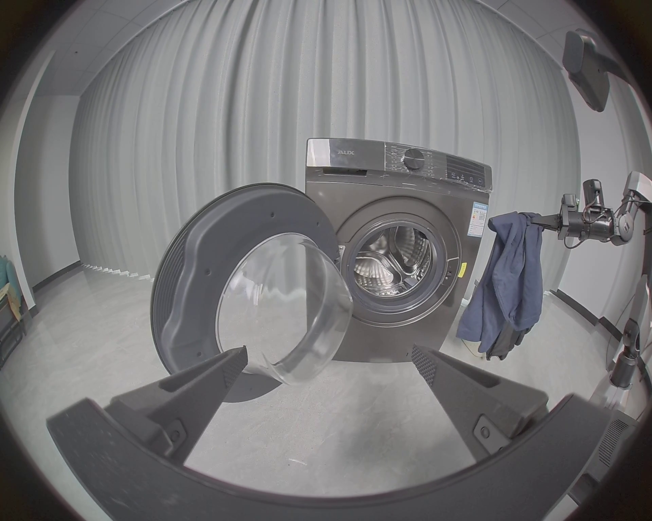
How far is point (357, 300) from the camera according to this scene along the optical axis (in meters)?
0.593

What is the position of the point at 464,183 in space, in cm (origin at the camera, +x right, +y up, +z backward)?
(41.2, 22.4, -41.2)

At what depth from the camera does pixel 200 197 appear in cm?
96.0

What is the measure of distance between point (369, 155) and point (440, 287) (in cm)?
49.5

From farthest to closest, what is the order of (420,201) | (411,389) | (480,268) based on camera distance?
1. (480,268)
2. (411,389)
3. (420,201)

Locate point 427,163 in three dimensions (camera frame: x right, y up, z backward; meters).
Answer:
(0.288, 0.271, -0.416)

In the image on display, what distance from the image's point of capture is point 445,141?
0.807 meters

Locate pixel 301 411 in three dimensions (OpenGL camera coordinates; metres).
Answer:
(-0.085, -0.537, -0.498)

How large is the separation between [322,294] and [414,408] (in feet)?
1.934

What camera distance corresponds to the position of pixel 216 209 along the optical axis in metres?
0.201

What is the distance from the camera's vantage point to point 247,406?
484 millimetres

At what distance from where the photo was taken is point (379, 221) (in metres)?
0.500

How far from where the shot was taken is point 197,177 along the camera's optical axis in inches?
35.86

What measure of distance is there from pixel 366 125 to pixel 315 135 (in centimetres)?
30.7

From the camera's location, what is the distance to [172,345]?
16.1 cm

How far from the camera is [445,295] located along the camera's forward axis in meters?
0.557

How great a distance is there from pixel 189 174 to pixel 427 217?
1.337 meters

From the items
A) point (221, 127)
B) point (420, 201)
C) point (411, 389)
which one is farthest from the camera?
point (221, 127)

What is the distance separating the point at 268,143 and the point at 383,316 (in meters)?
1.044

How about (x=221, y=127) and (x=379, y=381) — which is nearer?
(x=379, y=381)

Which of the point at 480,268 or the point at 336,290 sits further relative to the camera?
the point at 480,268

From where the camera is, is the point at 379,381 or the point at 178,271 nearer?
the point at 178,271

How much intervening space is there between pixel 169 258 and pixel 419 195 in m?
0.567
